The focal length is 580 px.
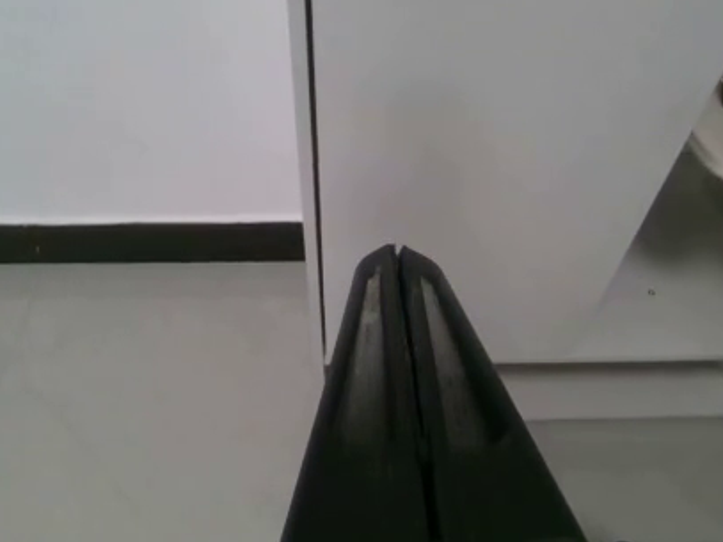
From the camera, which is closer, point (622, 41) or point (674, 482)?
point (622, 41)

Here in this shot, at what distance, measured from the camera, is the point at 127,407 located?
60.5 cm

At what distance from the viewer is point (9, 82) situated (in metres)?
0.554

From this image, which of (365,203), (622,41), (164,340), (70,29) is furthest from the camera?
(164,340)

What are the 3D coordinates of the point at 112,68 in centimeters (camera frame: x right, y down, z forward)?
(-23.8, -19.3, 54.8)

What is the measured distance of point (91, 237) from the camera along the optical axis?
0.686 metres

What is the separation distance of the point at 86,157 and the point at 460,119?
1.520 feet

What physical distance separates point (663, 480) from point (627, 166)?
0.390 metres

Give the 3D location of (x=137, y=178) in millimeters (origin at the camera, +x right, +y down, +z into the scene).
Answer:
(-251, -103, 640)

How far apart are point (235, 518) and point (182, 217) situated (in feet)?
1.125

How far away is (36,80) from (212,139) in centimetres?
17.3

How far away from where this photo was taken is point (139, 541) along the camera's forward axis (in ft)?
1.719

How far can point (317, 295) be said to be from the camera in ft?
1.393

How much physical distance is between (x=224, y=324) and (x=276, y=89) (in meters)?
0.272

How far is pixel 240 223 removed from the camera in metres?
0.686

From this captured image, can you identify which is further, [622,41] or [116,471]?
[116,471]

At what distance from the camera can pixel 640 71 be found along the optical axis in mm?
305

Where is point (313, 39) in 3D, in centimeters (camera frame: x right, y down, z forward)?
(-2.4, -11.1, 28.0)

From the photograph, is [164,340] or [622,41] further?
[164,340]

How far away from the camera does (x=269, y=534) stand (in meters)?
0.532

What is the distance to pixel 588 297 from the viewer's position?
446mm

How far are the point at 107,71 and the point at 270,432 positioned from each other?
0.391 m

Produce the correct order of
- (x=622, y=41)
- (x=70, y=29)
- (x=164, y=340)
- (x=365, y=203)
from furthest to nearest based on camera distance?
(x=164, y=340)
(x=70, y=29)
(x=365, y=203)
(x=622, y=41)
